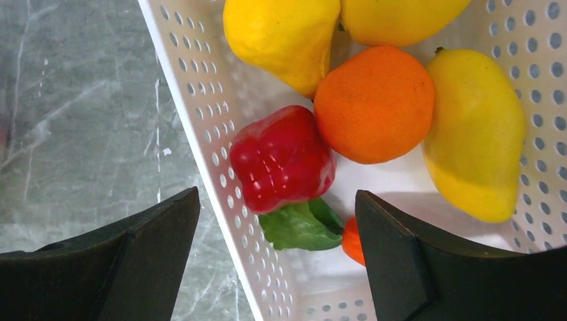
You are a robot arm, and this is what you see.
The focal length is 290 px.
Q: Estimate depth: the red pepper seen at x=282, y=159. In cm, please.
A: 16.4
Q: how much further does the gripper need to advance to be level with the white basket seen at x=200, y=107
In cm, please.
A: 5.8
Q: Give the straight-line distance between the green leaf seen at x=301, y=225 and the tool tip. In cm, please.
A: 9.9
Q: The white basket seen at x=200, y=107 left of the gripper? Return a boolean.
A: True
Q: What lateral correction lines the TCP up with the red pepper seen at x=282, y=159 (cm)? Use signs: + is left.
A: -0.2
